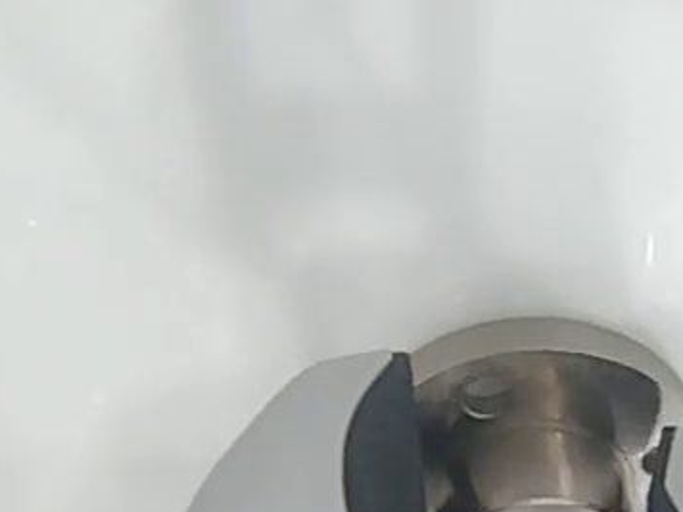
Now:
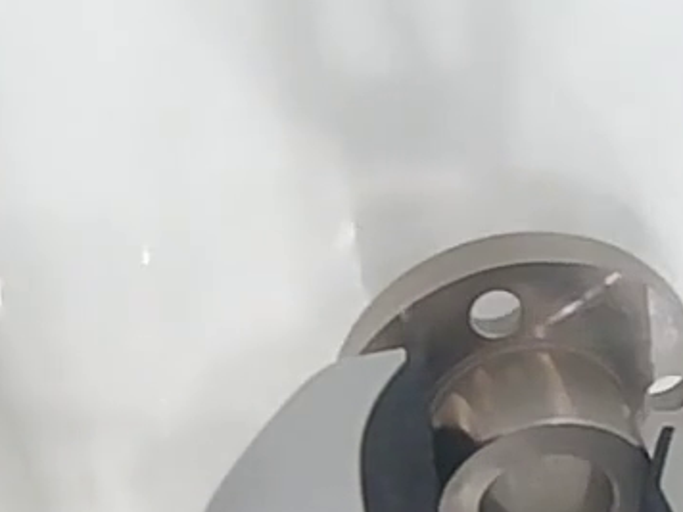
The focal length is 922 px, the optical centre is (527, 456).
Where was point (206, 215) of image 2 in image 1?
[63, 222]
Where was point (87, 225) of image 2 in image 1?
out of view
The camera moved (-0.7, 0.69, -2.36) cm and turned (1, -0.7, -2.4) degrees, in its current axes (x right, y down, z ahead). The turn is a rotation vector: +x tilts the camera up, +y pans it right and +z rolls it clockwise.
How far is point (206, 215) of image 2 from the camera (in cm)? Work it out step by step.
Same point in image 1: (63, 222)
Lens distortion: too large to triangulate
Estimated depth ≈ 13.9 cm
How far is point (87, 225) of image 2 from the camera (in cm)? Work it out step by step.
Same point in image 1: out of view, so can't triangulate
Estimated depth ≈ 13.9 cm
